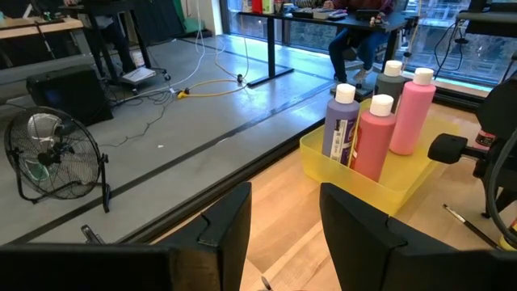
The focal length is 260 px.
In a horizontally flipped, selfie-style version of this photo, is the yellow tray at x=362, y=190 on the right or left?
left
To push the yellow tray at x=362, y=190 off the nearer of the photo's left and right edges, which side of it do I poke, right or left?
left
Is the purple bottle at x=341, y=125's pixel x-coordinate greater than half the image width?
yes
